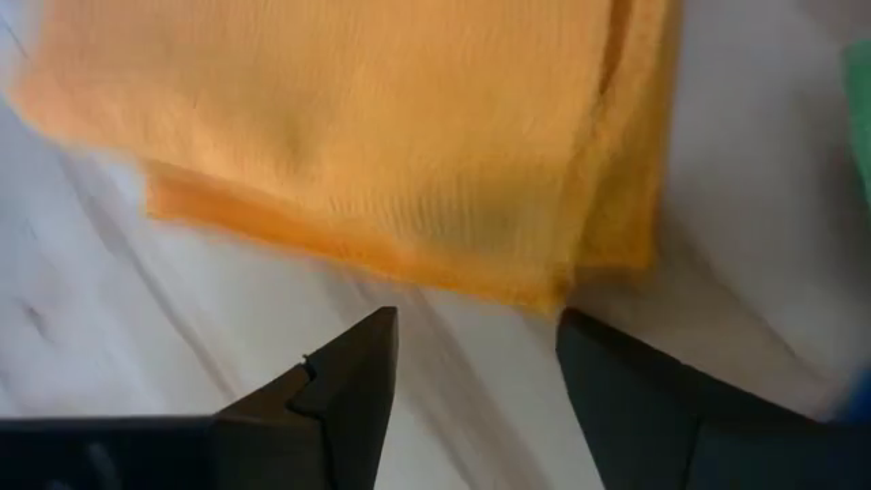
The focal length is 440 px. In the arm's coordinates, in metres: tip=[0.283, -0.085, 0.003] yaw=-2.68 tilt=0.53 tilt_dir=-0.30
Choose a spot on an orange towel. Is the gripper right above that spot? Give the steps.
Orange towel: at (418, 138)
Going straight down, the gripper lands at: (482, 324)
Offset right in the image ≈ -0.014 m
Offset up in the image ≈ 0.047 m
Image right, in the arm's axes = (cos(yaw), sin(yaw)) = (cos(-2.68), sin(-2.68)) = (-0.895, -0.445)
Image up, in the arm's axes = (-sin(yaw), cos(yaw)) = (0.445, -0.895)
Move = offset right × image right + offset up × image up = -0.014 × (-0.895, -0.445) + 0.047 × (0.445, -0.895) = (0.033, -0.036) m
Goal = tip + move = (0.283, -0.085) + (0.033, -0.036) = (0.316, -0.121) m
Length of the move = √(0.033² + (-0.036)²) = 0.049 m
Lined up (within 0.02 m)? 0.049 ≥ 0.02, so no
